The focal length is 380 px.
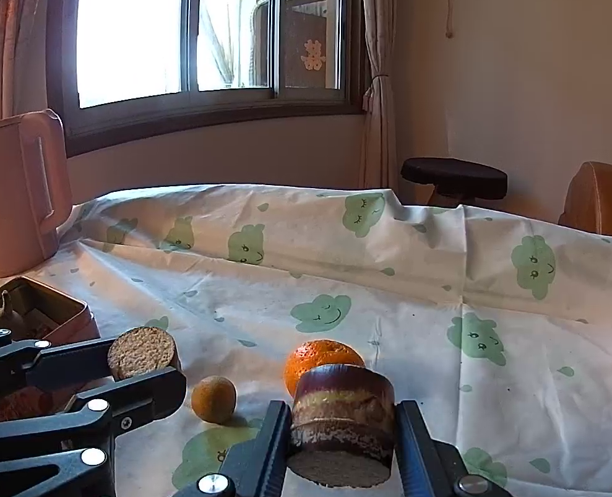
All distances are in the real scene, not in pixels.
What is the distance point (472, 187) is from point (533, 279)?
1.675 metres

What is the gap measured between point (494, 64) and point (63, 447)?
2527 mm

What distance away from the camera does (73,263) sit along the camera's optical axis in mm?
414

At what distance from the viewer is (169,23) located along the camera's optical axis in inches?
51.03

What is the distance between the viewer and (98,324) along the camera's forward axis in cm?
29.1

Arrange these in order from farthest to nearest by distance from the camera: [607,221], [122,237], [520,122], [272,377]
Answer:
[520,122], [607,221], [122,237], [272,377]

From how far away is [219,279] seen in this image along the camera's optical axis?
35.7cm

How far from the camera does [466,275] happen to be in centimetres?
31.4

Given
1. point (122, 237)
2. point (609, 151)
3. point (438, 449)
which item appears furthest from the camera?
point (609, 151)

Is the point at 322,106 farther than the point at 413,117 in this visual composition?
No

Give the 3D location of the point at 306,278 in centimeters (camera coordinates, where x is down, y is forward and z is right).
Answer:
(2.7, 34.7, 0.1)

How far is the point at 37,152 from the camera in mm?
416

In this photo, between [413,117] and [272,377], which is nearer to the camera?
[272,377]

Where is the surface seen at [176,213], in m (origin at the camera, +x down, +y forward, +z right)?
(-0.046, 0.439, -0.156)

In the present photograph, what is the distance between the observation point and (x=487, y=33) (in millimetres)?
1895

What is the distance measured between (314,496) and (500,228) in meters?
0.296

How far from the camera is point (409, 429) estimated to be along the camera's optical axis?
0.092m

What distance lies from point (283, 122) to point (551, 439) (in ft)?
5.931

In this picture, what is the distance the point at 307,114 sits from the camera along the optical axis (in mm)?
1915

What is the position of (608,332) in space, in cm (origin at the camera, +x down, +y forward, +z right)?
(6.3, 25.0, 26.5)

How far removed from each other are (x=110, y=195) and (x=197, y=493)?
542mm

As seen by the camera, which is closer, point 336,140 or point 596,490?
point 596,490

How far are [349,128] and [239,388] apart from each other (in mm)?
2164
